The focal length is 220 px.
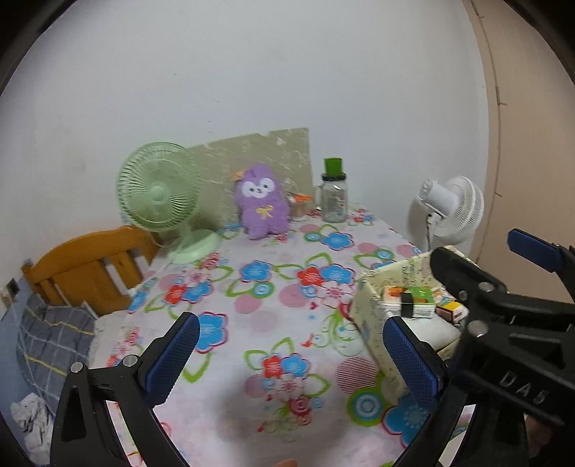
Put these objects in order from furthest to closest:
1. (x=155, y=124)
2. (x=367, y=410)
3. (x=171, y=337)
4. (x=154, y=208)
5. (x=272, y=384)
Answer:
(x=155, y=124), (x=154, y=208), (x=272, y=384), (x=367, y=410), (x=171, y=337)

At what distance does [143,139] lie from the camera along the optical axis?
51.5cm

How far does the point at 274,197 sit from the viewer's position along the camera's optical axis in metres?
0.605

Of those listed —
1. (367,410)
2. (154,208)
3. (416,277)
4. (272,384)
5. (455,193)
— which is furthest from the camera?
(455,193)

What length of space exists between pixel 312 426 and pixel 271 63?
2.748 feet

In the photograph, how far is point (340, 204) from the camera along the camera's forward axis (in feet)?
2.020

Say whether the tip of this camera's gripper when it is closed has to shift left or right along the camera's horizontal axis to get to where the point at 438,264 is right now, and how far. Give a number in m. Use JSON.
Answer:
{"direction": "right", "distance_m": 0.080}

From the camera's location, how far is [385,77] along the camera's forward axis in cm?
56.1

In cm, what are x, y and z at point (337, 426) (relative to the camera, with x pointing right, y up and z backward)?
(5.7, -20.7, -19.7)

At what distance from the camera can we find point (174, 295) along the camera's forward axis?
0.440 meters

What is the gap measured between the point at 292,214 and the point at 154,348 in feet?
2.068

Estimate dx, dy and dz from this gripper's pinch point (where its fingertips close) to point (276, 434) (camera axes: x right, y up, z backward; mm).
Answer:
(-15, -183, -66)

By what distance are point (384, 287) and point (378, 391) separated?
0.146m

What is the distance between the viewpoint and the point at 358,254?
0.492m

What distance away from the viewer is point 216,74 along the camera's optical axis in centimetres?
47.6

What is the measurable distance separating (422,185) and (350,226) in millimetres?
396

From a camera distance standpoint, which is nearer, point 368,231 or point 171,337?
point 171,337

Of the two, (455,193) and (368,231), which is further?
(455,193)

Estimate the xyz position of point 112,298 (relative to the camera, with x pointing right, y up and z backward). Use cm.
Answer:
(-75.9, -20.2, -70.5)

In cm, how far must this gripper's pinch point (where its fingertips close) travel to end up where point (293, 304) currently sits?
26.3

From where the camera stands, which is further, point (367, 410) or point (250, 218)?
point (250, 218)

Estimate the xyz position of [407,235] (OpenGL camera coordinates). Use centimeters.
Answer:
(54.7, 7.1, -92.7)

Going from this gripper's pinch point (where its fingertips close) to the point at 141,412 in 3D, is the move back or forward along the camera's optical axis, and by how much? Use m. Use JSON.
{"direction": "back", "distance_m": 0.090}

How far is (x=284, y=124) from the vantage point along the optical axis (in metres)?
0.606

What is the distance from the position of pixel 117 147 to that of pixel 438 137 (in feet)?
4.079

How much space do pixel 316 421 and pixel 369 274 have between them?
203mm

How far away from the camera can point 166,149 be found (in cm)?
38.6
